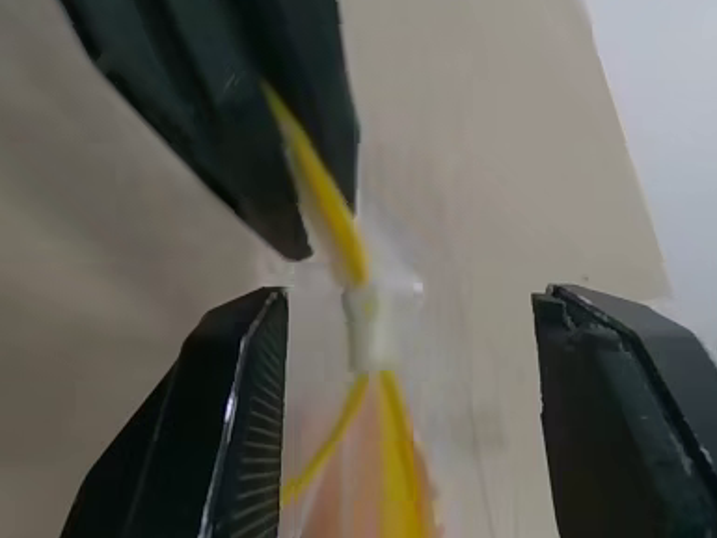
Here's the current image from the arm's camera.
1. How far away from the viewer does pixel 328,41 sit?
Roughly 4.1 in.
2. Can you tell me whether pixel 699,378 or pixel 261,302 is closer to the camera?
Pixel 699,378.
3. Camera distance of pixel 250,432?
Roughly 2.8 in.
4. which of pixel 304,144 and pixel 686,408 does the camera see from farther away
Pixel 304,144.
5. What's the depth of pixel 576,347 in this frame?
Roughly 3.1 in.
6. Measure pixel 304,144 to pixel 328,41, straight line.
Roughly 0.6 in.
